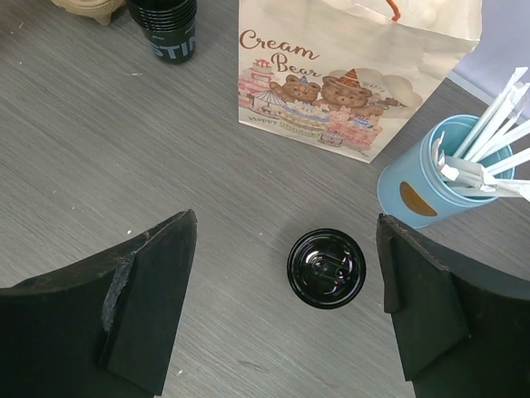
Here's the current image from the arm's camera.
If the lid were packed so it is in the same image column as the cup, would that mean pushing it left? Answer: No
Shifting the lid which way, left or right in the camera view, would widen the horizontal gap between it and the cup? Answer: Left
